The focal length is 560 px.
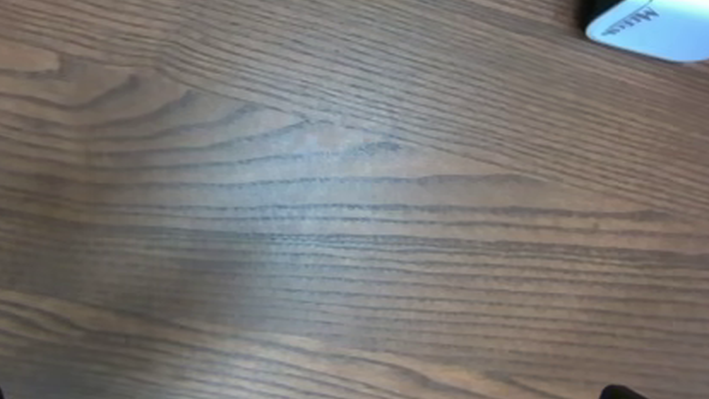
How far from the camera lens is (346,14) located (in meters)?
0.32

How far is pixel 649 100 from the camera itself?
0.37 meters

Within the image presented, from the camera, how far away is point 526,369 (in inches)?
13.74

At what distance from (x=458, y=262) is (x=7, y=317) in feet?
0.81

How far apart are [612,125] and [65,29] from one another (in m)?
0.32

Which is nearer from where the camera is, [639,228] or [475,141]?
[475,141]

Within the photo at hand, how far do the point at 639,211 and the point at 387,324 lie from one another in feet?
0.59

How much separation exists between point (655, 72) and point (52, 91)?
35.8 centimetres

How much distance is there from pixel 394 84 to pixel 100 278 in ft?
0.63

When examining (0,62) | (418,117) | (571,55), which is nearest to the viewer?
(0,62)

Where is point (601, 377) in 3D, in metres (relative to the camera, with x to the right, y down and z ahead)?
(0.155, 0.113, 0.365)

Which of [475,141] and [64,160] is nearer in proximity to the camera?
[64,160]

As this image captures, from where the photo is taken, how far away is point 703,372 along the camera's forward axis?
1.271ft

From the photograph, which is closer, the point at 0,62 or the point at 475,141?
the point at 0,62

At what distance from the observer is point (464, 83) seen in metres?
0.34

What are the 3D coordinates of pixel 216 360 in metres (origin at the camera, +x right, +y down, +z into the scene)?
(-0.075, 0.088, 0.293)

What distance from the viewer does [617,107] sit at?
0.37 meters

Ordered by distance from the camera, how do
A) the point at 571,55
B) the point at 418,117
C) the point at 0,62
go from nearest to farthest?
the point at 0,62 < the point at 418,117 < the point at 571,55

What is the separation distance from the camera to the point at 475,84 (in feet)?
1.11

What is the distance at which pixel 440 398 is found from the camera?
33.2 centimetres

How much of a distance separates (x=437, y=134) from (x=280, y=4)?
0.377 feet

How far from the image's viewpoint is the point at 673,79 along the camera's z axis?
37.9cm

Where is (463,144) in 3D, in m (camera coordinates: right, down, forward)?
(0.062, -0.032, 0.336)
